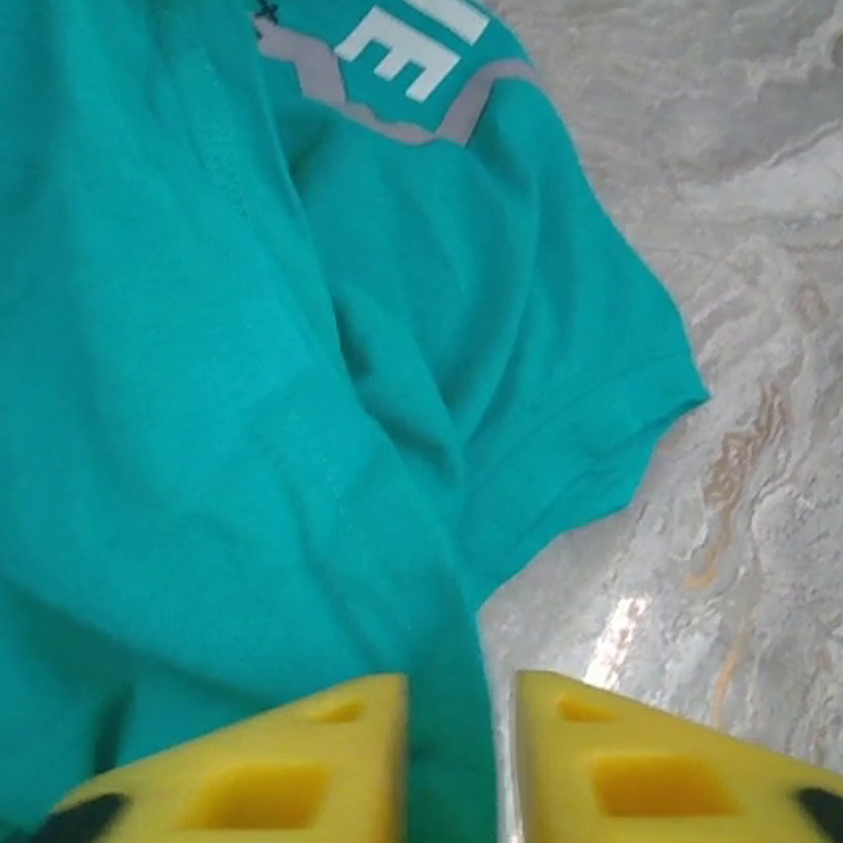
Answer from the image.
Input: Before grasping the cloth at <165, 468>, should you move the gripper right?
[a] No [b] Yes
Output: a
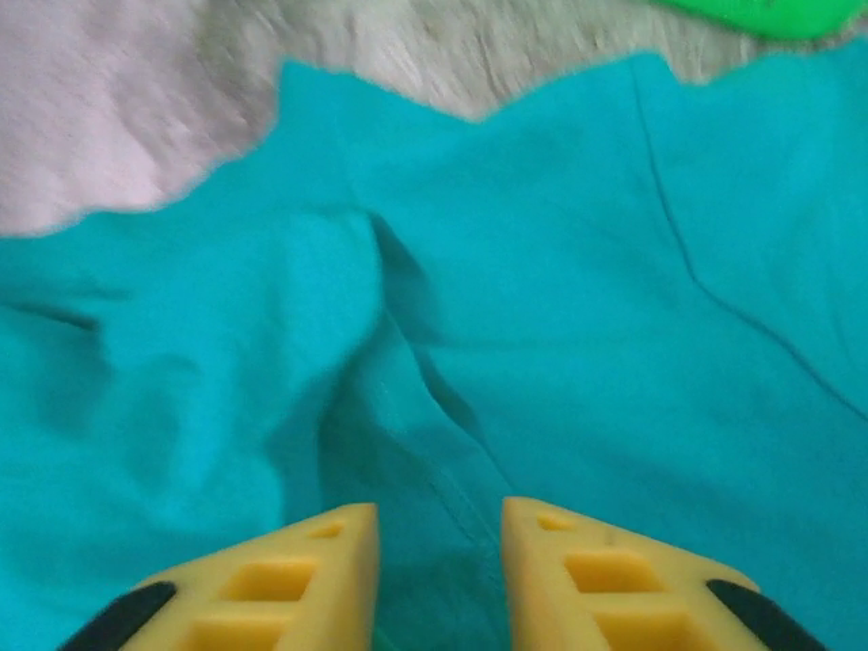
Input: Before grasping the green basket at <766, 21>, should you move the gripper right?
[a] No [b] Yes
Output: b
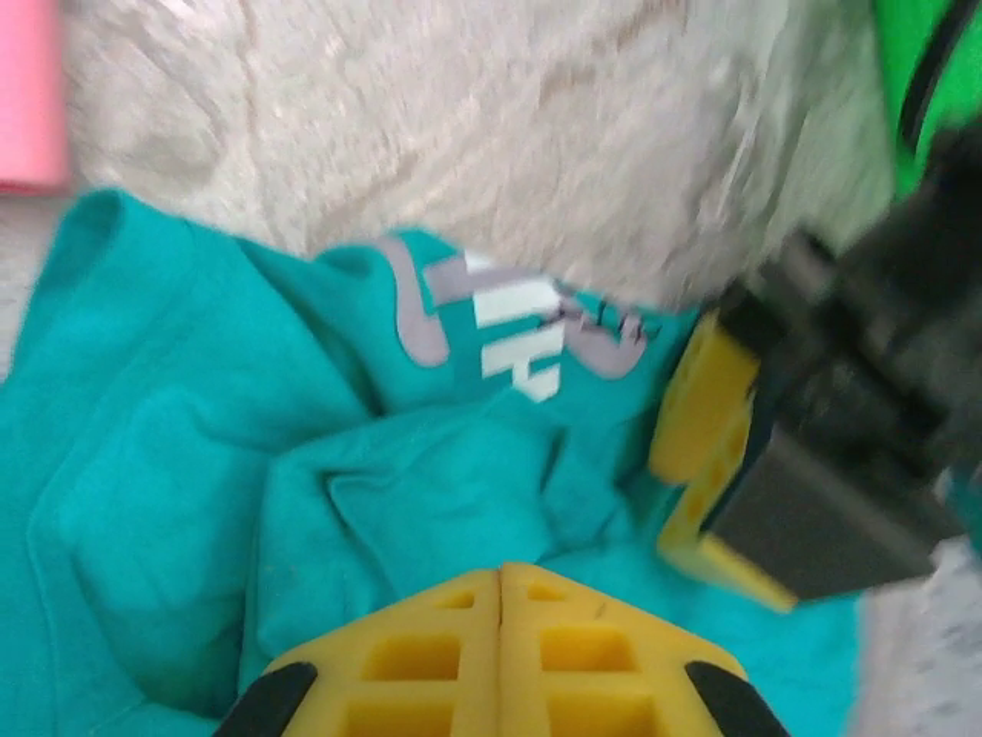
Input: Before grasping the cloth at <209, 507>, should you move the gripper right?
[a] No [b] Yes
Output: a
